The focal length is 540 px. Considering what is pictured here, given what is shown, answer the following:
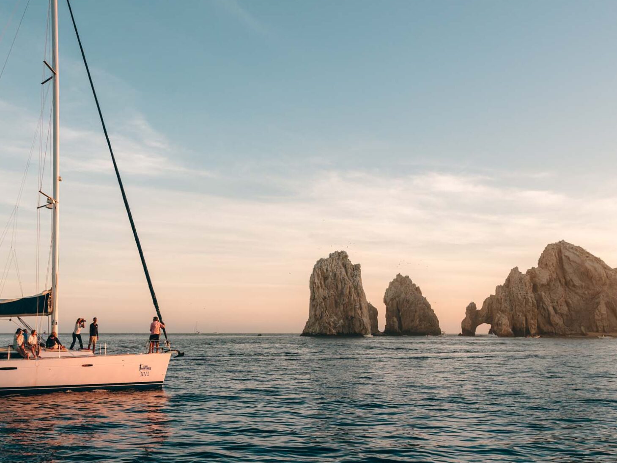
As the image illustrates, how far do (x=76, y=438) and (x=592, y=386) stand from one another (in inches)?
1164

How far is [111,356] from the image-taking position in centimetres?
2435

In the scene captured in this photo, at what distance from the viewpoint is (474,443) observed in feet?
54.0

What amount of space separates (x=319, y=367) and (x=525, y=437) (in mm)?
32411

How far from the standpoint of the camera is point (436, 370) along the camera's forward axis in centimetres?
4614

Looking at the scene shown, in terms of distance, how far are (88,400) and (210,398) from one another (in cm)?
583

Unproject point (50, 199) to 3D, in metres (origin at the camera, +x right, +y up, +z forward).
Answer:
(-12.02, 1.43, 24.09)

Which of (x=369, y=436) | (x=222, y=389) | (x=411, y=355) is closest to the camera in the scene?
(x=369, y=436)

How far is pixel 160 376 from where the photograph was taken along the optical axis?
2593 cm

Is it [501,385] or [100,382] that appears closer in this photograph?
[100,382]

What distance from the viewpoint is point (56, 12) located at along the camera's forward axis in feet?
84.2

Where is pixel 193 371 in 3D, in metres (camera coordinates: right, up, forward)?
(-9.19, -11.08, 41.92)

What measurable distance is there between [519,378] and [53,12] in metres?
36.1

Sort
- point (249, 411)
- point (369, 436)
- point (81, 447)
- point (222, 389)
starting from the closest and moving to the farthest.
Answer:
point (81, 447)
point (369, 436)
point (249, 411)
point (222, 389)

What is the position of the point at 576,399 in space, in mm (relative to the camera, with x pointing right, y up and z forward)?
(12495, -8012, 27582)

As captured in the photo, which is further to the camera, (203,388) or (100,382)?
(203,388)

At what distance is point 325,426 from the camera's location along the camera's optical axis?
61.7ft

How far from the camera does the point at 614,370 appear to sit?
46.7 meters

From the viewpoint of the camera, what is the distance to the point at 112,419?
1853cm

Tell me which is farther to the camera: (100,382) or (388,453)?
(100,382)

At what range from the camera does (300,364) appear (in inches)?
2101

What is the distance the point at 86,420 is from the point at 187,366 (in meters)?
29.9

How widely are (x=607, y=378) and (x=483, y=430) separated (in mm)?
24996
